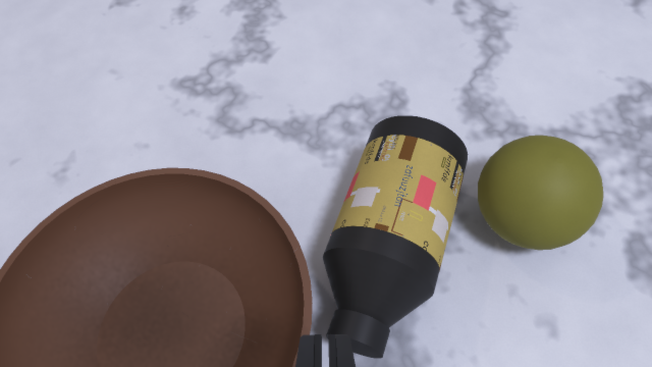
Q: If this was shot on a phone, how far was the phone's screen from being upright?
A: about 59°
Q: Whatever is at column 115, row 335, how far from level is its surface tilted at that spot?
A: about 0°
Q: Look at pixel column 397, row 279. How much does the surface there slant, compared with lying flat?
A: about 43°
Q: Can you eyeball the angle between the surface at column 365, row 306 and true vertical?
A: about 54°
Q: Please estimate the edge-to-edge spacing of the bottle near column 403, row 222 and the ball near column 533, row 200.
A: about 9 millimeters
